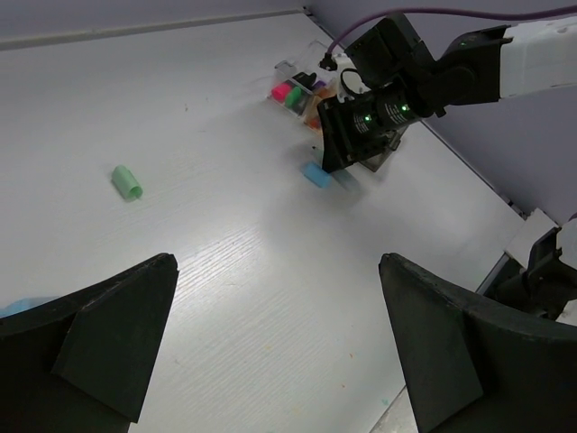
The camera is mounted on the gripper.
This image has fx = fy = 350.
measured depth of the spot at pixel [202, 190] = 47.9 cm
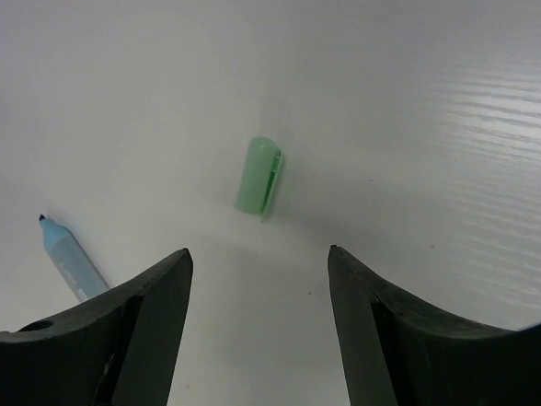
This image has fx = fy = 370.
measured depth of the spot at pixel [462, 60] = 16.3 cm
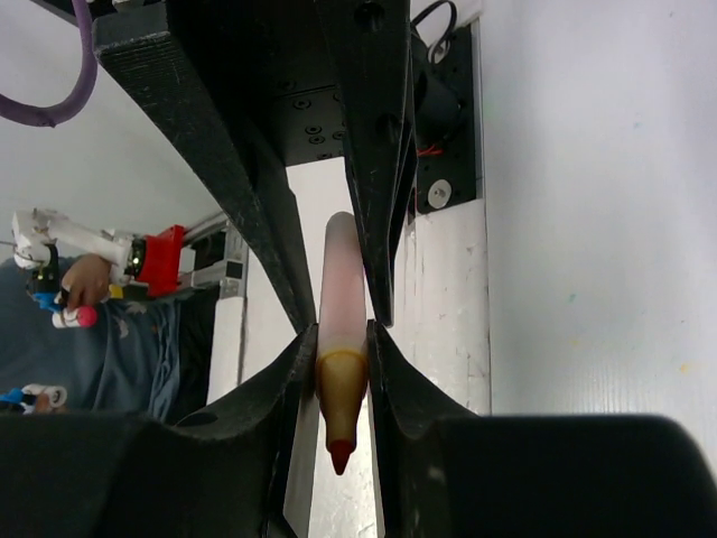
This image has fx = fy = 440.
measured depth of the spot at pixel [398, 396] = 8.3 cm
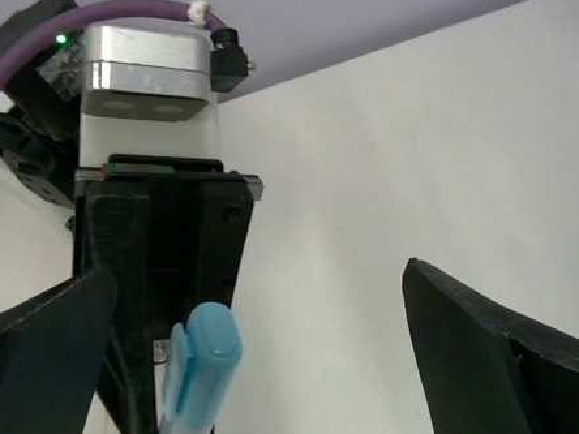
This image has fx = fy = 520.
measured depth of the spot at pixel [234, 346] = 15.3 cm
